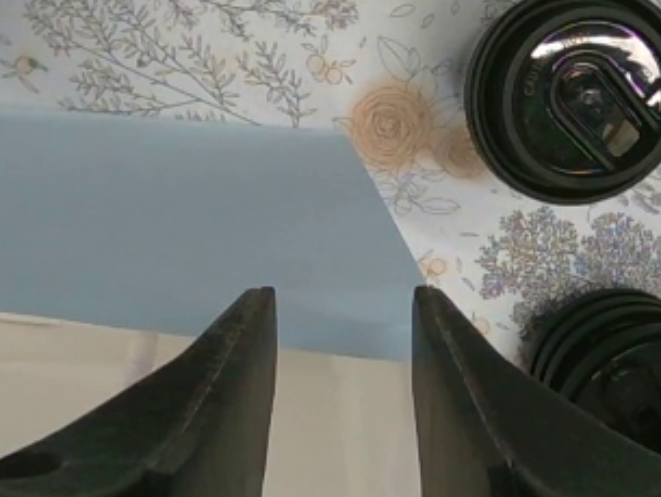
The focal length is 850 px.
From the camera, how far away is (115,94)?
415 mm

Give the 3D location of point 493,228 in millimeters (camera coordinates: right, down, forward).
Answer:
(85, -11, 445)

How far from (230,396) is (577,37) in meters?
0.26

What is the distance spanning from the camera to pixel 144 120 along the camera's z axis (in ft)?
1.38

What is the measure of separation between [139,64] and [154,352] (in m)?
0.14

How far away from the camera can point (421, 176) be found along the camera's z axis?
43.6cm

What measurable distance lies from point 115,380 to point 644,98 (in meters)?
0.28

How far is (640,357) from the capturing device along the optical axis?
41.7cm

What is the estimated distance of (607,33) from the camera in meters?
0.32

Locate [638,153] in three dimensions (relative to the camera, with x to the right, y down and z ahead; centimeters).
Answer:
(12.1, -3.8, 32.9)

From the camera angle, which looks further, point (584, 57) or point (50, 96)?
point (50, 96)

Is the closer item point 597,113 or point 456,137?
point 597,113

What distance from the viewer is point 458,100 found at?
0.43m

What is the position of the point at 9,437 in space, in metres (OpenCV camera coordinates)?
(-0.158, 0.092, 0.428)

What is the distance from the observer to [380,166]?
1.421ft

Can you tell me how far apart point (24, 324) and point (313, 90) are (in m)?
0.19

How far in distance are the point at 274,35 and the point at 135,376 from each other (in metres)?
0.18

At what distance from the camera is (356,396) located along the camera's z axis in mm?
466

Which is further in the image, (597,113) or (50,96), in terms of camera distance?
(50,96)

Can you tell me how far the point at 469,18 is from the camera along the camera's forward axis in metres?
0.41
